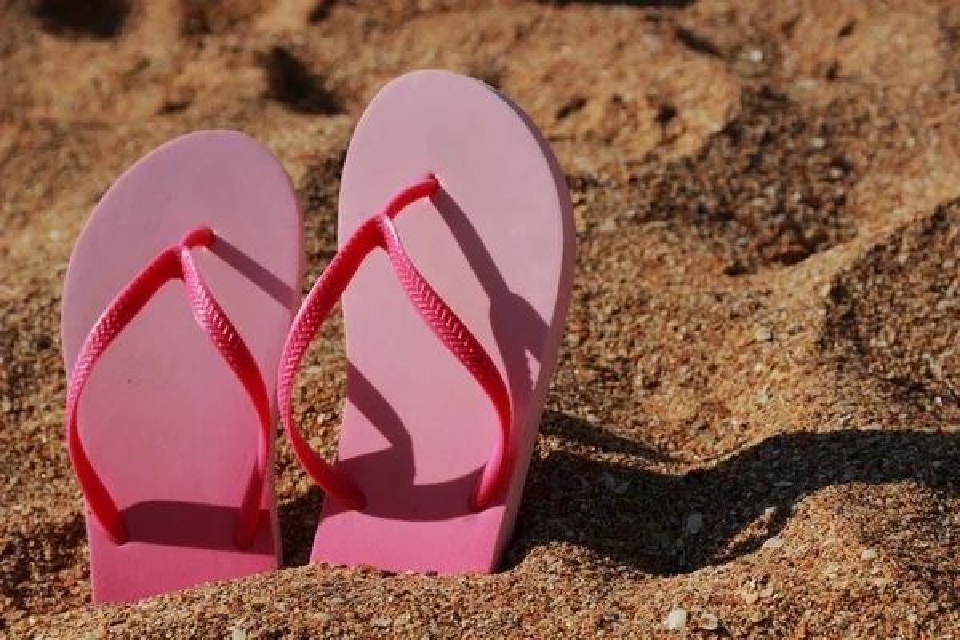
Between the spot at x=933, y=212 and the pink flip flop at x=436, y=325, the more distant from the lens is the spot at x=933, y=212.
The y-shaped strap at x=428, y=312 lies at roughly 77.6 centimeters from the camera.
The spot at x=888, y=450 has a depth from the camera of 81.0 centimeters.
The pink flip flop at x=436, y=325 and the y-shaped strap at x=428, y=312 are 0.6 centimeters apart.
The vector from the pair of flip flops at x=245, y=349 to the spot at x=888, y=450 has a length of 26.0 centimeters.
